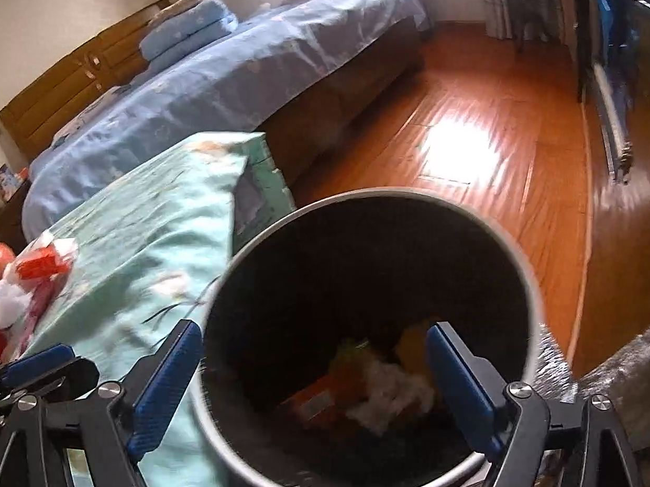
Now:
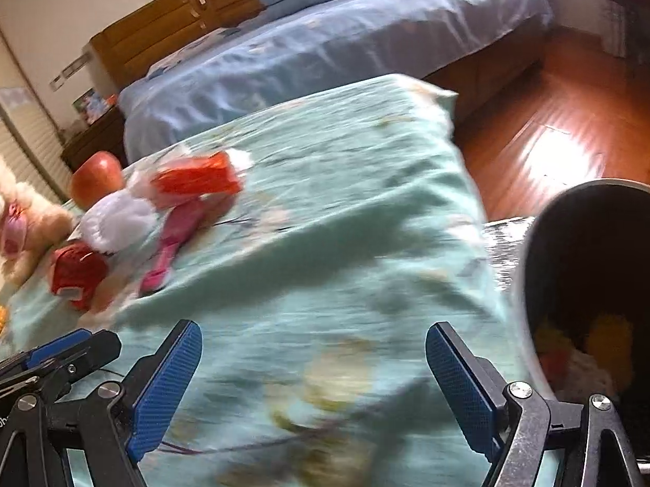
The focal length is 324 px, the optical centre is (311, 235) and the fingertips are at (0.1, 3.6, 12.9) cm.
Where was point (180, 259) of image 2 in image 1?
[37, 327]
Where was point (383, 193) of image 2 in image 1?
[124, 263]
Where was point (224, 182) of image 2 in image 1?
[54, 266]
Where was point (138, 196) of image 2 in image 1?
[12, 283]
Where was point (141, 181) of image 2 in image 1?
[11, 271]
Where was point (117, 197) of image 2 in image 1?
out of view
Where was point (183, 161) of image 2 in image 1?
[31, 254]
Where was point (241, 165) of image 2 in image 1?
[65, 251]
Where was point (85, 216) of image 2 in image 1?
out of view
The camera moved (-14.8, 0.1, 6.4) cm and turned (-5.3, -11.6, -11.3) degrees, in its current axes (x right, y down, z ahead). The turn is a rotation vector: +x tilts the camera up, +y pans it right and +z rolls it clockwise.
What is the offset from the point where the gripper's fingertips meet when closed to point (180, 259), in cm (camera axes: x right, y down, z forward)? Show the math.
Same point in image 1: (37, 327)
Lens distortion: too large to triangulate
Depth by eye ~ 24.4 cm
Right of the camera ~ -10.5 cm
Down from the camera ~ 1.9 cm
Offset = (right, down, depth) - fingertips = (-10.5, 1.9, 24.4) - (0.1, 3.6, 12.9) = (-10.6, -1.7, 11.5) cm
Between the fingers? no
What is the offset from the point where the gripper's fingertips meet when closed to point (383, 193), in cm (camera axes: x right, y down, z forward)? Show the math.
Same point in image 1: (124, 263)
Lens distortion: too large to triangulate
Depth by eye ~ 19.6 cm
Right of the camera ~ 4.5 cm
Down from the camera ~ -2.6 cm
Offset = (right, down, depth) - fingertips = (4.5, -2.6, 19.6) - (0.1, 3.6, 12.9) = (4.4, -6.2, 6.7) cm
Between the fingers? no
